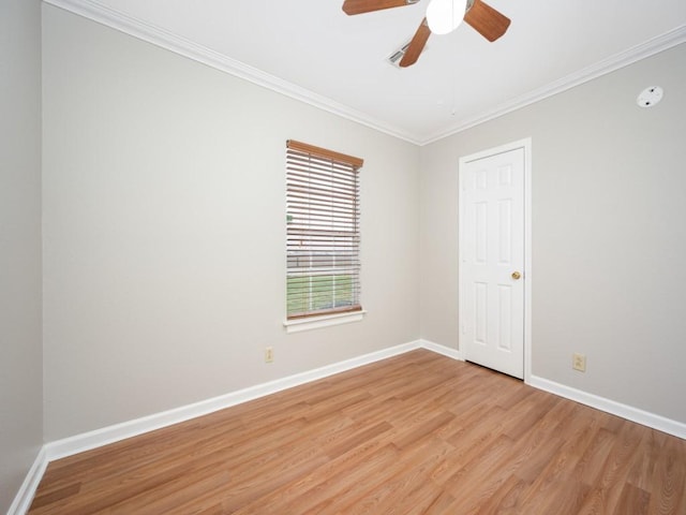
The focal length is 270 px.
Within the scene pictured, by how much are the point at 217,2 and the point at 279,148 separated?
967mm

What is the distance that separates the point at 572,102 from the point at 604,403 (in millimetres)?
2437

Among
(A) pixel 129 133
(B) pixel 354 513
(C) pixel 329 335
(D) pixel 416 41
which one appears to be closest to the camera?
(B) pixel 354 513

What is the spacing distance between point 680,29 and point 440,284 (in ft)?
8.48

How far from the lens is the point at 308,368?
8.45 ft

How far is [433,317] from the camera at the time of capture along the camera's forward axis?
3.42 metres

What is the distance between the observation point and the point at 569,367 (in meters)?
2.32

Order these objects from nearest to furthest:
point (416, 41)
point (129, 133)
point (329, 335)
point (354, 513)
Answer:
1. point (354, 513)
2. point (416, 41)
3. point (129, 133)
4. point (329, 335)

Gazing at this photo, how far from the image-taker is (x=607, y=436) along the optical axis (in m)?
1.82

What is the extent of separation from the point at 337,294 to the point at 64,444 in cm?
209

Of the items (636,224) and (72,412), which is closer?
(72,412)

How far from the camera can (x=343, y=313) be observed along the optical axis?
2785mm

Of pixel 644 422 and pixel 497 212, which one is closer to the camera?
pixel 644 422

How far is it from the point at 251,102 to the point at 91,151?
116 centimetres

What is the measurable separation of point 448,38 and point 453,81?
0.53 meters

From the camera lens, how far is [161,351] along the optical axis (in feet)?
6.20

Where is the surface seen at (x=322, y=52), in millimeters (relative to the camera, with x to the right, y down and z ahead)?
(-156, -1532, 2051)

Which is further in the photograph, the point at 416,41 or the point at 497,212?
the point at 497,212

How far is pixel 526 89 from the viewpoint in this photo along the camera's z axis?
2.48 m

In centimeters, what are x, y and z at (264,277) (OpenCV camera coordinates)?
(-67, 17, 233)

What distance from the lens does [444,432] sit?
186cm

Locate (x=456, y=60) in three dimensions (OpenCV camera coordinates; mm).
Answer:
(875, -1522, 2127)

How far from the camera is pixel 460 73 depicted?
2281 mm
